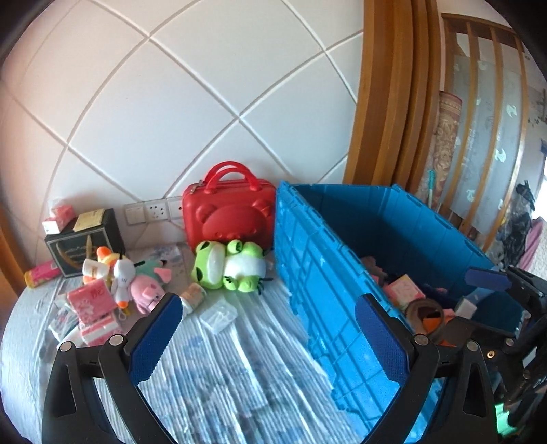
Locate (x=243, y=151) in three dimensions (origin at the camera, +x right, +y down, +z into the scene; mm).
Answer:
(-91, -278, 673)

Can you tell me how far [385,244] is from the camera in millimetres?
631

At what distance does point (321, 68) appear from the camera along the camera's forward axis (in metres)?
0.57

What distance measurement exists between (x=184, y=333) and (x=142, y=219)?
428 mm

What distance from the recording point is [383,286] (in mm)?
505

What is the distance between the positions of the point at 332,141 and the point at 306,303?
668mm

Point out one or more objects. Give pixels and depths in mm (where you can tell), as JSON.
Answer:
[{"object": "white wall", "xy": [191, 102], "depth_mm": 516}, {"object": "rolled rug", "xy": [444, 143]}]

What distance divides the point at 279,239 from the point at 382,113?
64.6 cm

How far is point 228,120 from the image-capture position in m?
0.59

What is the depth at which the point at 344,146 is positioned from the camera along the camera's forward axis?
2.631 ft

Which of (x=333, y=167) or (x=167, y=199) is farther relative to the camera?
(x=333, y=167)

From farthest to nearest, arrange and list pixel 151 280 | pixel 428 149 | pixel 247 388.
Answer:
pixel 428 149
pixel 151 280
pixel 247 388

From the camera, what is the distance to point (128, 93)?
0.41 m

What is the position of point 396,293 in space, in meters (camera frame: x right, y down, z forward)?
(0.289, 0.137, 0.408)

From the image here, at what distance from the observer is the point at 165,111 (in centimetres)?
50.2

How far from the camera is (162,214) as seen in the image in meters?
0.67

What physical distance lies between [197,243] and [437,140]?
1.31 meters

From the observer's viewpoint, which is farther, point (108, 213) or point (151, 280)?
point (108, 213)
